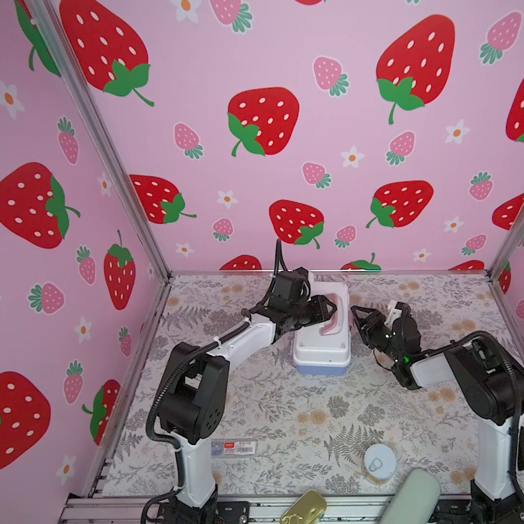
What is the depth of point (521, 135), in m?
0.91
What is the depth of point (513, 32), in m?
0.74
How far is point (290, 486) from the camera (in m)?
0.81
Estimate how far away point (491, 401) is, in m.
0.54
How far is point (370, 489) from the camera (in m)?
0.80
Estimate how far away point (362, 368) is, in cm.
100.3
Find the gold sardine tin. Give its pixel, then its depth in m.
(302, 516), 0.722 m
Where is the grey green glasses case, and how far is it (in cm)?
(406, 518), 73.0 cm
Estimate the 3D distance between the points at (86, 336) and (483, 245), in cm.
123.2
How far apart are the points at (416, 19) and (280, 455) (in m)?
1.02
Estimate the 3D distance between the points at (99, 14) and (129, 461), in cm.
98.9
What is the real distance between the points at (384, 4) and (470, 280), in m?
0.85
